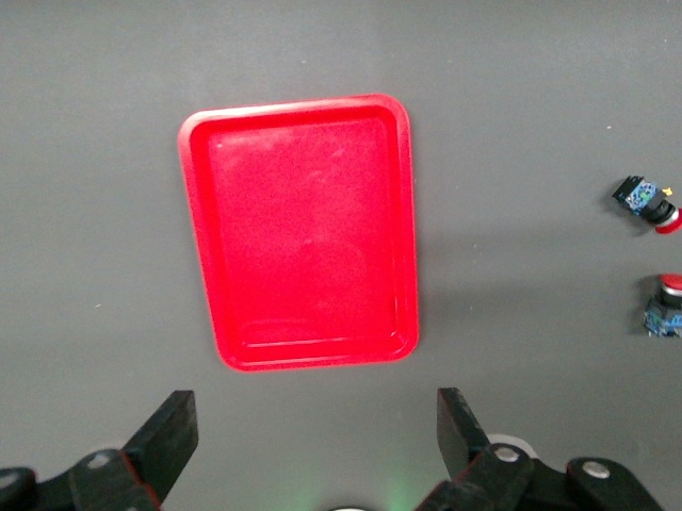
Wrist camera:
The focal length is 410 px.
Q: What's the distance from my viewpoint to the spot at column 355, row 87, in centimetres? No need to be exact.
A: approx. 48 cm
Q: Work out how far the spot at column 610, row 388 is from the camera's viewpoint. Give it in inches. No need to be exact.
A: approx. 23 in
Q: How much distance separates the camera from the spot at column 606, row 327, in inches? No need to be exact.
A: approx. 22 in
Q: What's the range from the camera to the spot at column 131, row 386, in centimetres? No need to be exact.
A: approx. 59 cm
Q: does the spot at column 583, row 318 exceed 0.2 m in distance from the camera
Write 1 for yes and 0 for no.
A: 1
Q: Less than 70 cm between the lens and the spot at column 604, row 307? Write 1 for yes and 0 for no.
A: 1
